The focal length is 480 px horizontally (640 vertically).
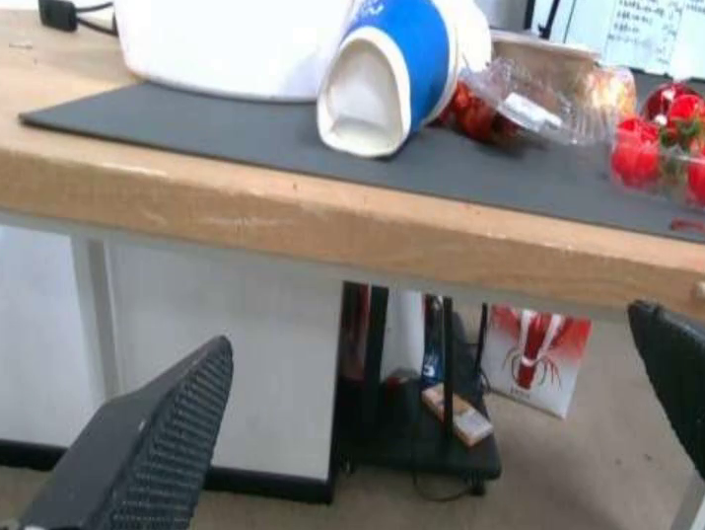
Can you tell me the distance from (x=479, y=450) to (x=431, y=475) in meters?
0.13

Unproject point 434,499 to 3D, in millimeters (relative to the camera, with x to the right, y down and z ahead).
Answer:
(194, 414, 1094)

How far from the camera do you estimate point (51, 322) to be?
958 millimetres

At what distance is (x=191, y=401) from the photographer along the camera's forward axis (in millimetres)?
93

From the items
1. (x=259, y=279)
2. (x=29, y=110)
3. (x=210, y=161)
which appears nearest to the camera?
(x=210, y=161)

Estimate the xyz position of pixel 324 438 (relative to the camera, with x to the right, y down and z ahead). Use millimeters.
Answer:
(-55, 277, 1010)

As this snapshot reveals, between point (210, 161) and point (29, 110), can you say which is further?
point (29, 110)

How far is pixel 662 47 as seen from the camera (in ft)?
7.84

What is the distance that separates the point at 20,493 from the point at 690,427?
4.001 ft

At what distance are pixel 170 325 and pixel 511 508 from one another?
32.28 inches

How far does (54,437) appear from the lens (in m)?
1.03

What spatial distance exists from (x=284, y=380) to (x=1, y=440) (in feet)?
1.99

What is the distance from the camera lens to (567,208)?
248 mm

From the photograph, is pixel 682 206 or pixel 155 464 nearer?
pixel 155 464

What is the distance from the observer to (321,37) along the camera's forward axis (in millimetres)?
379

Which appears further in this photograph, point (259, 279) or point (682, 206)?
point (259, 279)

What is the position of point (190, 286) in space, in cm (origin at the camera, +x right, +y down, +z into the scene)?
(-30.0, 3.2, 92.5)

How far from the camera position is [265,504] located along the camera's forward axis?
40.75 inches

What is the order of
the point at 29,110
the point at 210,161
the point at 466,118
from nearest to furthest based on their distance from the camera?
the point at 210,161
the point at 29,110
the point at 466,118

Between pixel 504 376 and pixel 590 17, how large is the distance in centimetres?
165.4

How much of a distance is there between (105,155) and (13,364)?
0.97 m

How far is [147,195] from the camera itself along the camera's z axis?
21.1cm

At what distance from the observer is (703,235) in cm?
23.4
